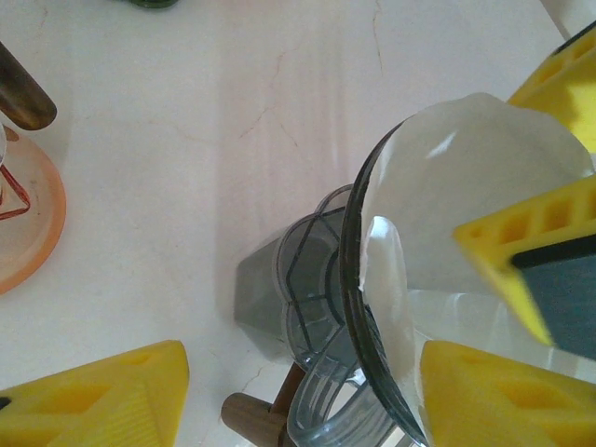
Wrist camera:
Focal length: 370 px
[request] The distance from the gripper fingertips to the white coffee filter at 467,185 is what? In cm, please. No need to be exact. Format: JSON
[reply] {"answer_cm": 8}
